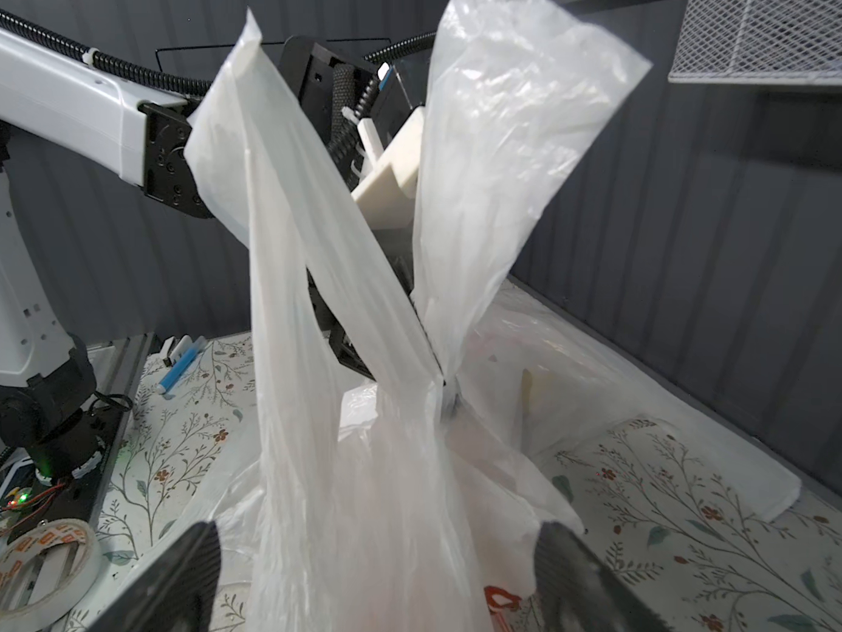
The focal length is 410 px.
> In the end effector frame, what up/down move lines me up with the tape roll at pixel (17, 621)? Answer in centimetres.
Down by 28.5 cm.
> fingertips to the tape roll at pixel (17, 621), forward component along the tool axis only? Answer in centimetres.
13.5 cm.
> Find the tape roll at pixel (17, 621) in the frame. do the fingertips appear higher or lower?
Higher.
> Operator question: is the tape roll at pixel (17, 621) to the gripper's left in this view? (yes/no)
Yes.
